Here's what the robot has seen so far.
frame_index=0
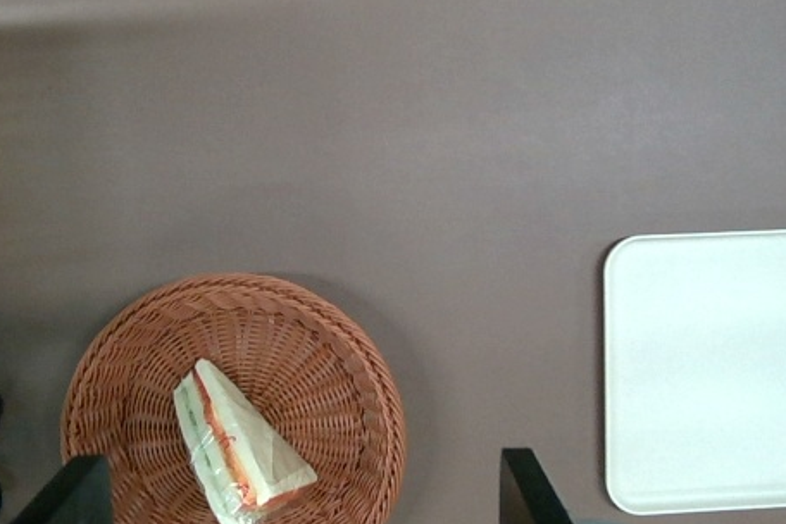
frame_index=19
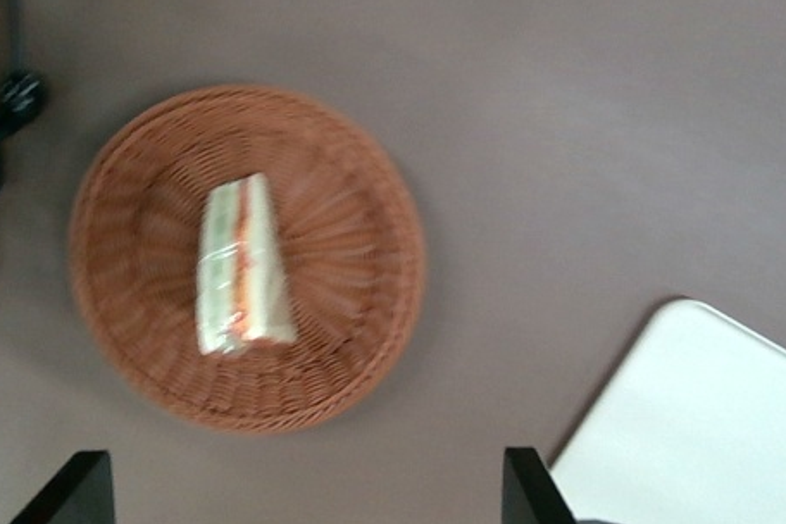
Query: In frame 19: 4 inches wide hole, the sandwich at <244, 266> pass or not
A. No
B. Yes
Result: B
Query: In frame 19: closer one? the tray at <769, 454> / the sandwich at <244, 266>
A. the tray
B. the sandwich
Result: B
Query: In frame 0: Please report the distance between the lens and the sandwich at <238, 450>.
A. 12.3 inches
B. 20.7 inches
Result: B
